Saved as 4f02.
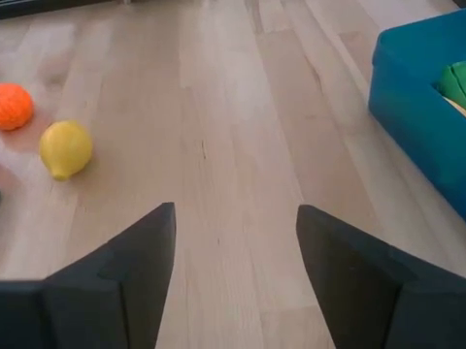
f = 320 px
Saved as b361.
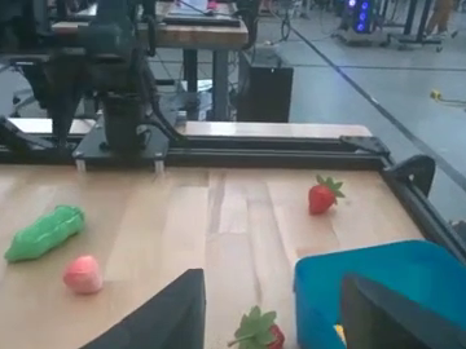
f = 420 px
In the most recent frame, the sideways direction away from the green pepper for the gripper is right.
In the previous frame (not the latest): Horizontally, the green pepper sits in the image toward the right.
